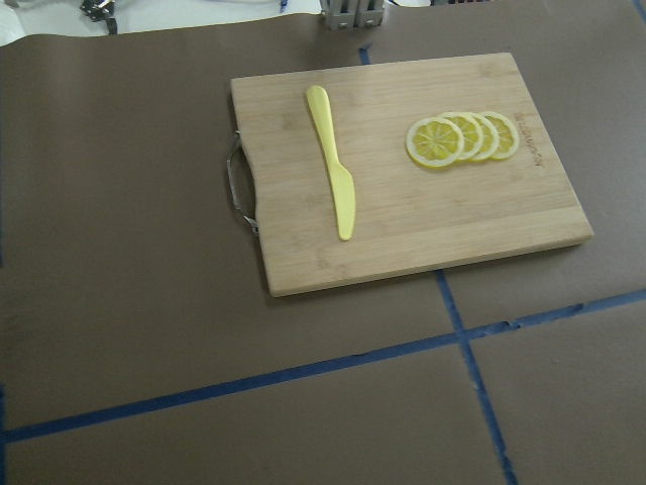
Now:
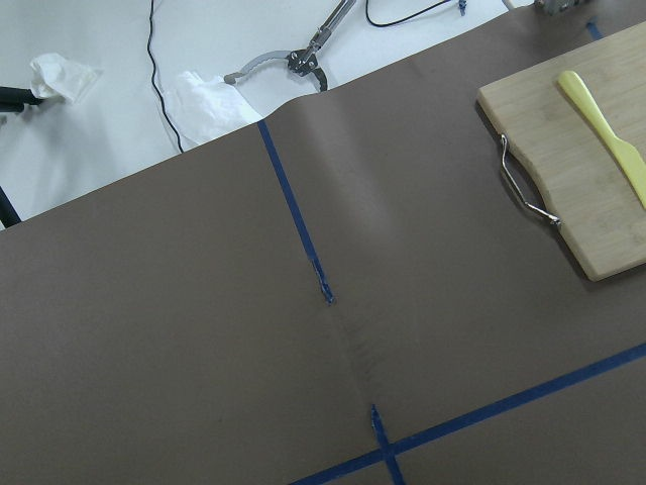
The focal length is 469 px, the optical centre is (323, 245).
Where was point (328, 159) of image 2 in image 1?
[55, 110]
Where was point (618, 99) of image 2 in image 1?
[354, 126]
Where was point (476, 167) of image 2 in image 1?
[206, 158]
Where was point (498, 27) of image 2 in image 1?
[279, 26]
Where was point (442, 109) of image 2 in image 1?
[194, 91]
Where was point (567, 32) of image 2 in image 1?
[340, 51]
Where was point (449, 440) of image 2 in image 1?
[70, 435]
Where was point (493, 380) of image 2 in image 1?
[139, 379]
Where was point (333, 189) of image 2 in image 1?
[48, 144]
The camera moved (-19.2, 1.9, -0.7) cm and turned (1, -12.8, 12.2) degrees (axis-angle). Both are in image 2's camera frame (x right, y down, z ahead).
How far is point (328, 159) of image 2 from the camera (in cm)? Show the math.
Same point in image 1: (55, 110)
Lens distortion: small
Corrected for the turn = (55, 110) rotated by (-1, 12.8, -12.2) degrees = (162, 175)
Parallax in x = 162 - 328 = -166 px
Pixels from centre = 162 - 323 = -161 px
Depth = (focal length * move right - pixels from centre * move ahead) / parallax = (469 * (-19.2) - (-161) * (-0.7)) / (-166) = (-9004.8 - 112.7) / (-166) = -9117.5 / (-166) = 54.9 cm
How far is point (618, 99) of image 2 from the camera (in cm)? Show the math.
Same point in image 1: (354, 126)
Lens distortion: small
Corrected for the turn = (354, 126) rotated by (-1, 12.8, -12.2) degrees = (435, 115)
Parallax in x = 435 - 618 = -183 px
Pixels from centre = 435 - 323 = 112 px
Depth = (focal length * move right - pixels from centre * move ahead) / parallax = (469 * (-19.2) - 112 * (-0.7)) / (-183) = (-9004.8 - (-78.4)) / (-183) = -8926.4 / (-183) = 48.8 cm
